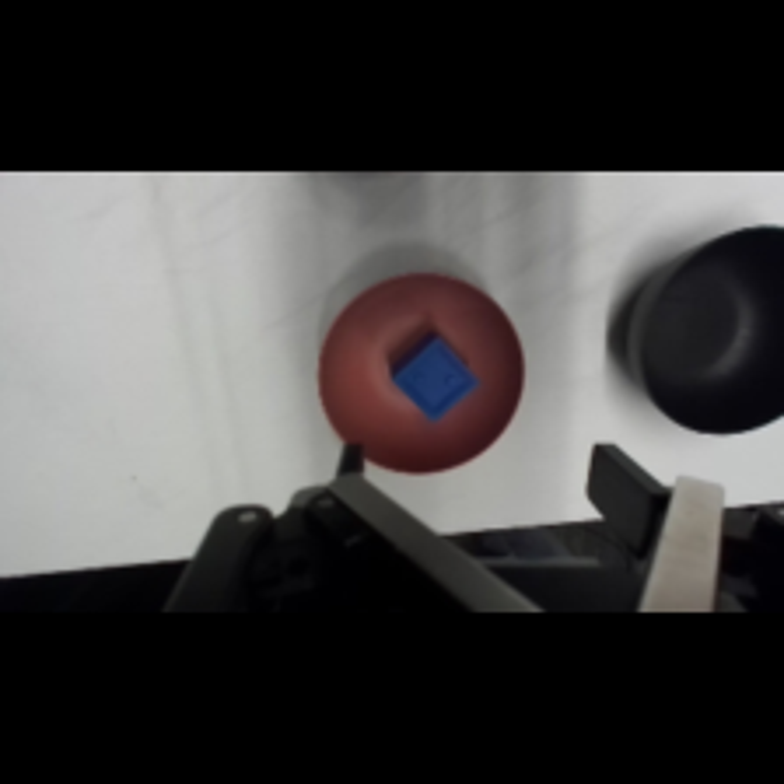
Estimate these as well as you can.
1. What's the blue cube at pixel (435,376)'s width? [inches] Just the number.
2.1
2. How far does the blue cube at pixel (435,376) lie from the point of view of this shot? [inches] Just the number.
14.9
